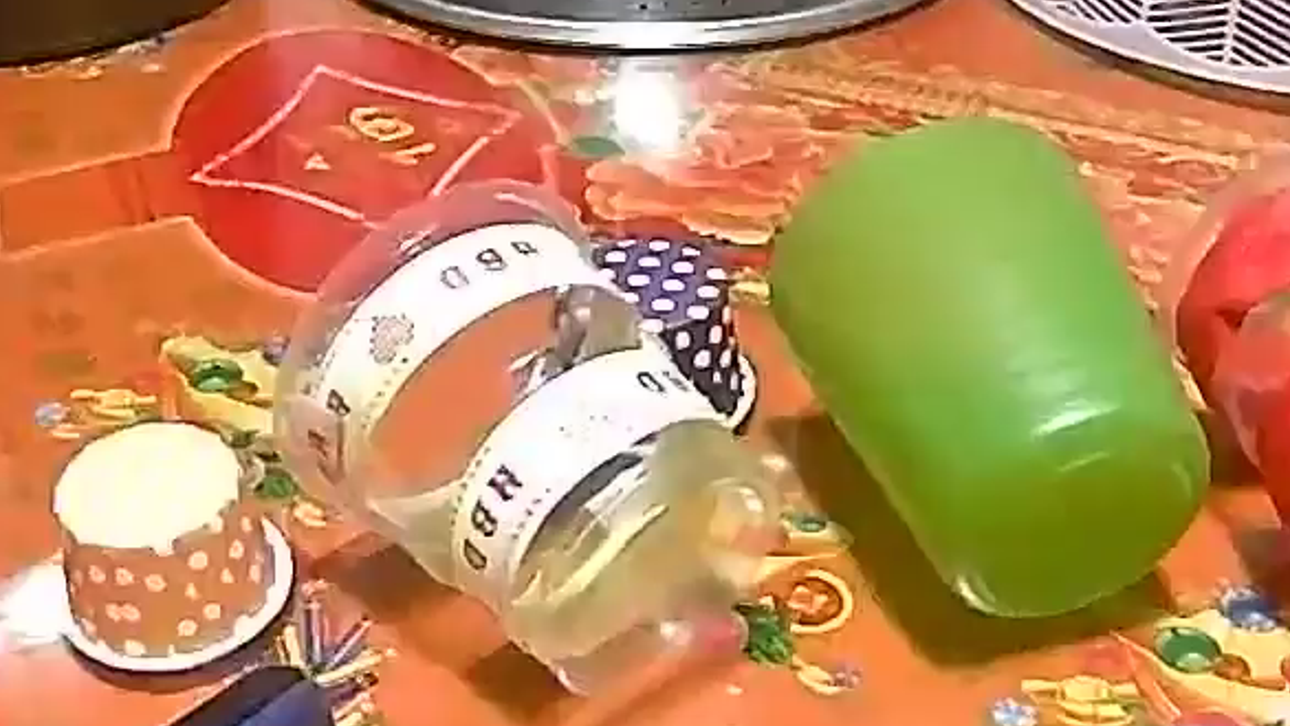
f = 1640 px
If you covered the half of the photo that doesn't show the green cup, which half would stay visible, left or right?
right
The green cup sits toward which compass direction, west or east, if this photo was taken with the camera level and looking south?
west
